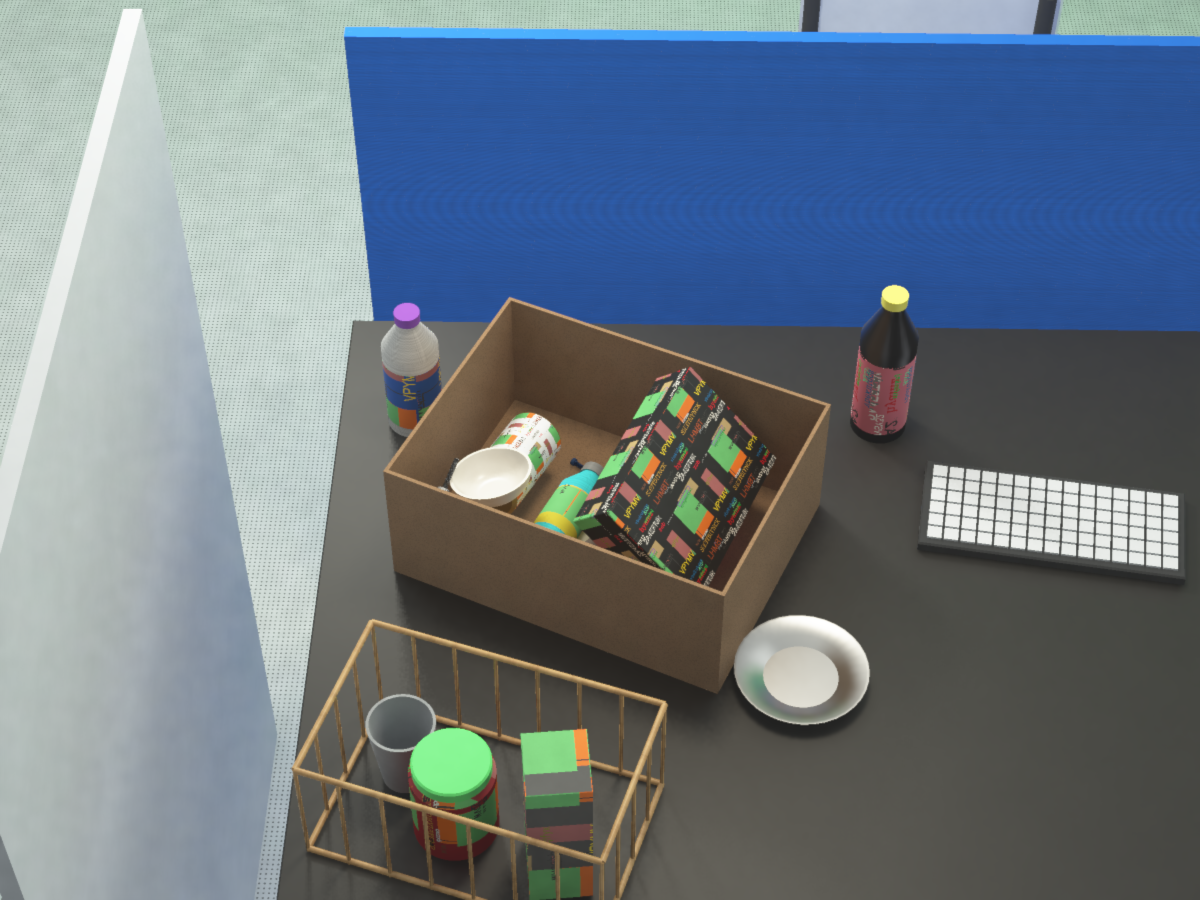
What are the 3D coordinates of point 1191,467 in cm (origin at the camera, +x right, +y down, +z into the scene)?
(70.1, 2.1, 259.9)

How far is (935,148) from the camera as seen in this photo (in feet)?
9.31

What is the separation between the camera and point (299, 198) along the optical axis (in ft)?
14.16

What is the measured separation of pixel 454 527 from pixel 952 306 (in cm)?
97.1

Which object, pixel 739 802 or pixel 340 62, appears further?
pixel 340 62

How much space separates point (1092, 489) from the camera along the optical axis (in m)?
2.55

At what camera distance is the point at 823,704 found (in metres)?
2.36

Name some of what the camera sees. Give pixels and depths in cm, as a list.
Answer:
- plate (801, 669): 239.4 cm
- box (677, 481): 238.6 cm

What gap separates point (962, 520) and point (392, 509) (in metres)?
0.65

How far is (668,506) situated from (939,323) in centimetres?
84.1

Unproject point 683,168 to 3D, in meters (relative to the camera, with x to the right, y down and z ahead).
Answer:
(0.109, -0.368, 2.869)

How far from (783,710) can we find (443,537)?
1.359 ft

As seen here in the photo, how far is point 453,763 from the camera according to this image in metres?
2.17

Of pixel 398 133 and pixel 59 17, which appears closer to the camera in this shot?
pixel 398 133

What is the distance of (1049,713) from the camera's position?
2.36m

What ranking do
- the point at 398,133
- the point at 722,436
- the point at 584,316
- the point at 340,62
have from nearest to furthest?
the point at 722,436 → the point at 398,133 → the point at 584,316 → the point at 340,62

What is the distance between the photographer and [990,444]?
2624mm

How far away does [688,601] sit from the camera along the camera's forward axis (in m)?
2.29
